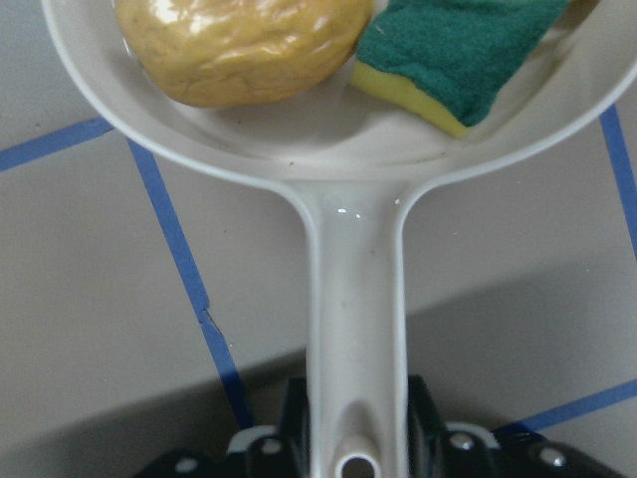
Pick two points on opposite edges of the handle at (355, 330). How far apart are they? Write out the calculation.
Physical size ~ 2.8 cm
Edges: (310, 330), (404, 330)
Size in the image = 404 - 310 = 94 px
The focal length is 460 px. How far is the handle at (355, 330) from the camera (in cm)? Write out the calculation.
Depth = focal length * physical size / size in the image = 460 * 2.8 / 94 = 13.7 cm
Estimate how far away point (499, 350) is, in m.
0.256
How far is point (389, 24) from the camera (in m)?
0.167
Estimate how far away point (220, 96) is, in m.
0.166
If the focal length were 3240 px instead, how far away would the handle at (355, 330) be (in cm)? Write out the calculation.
Depth = focal length * physical size / size in the image = 3240 * 2.8 / 94 = 96.5 cm
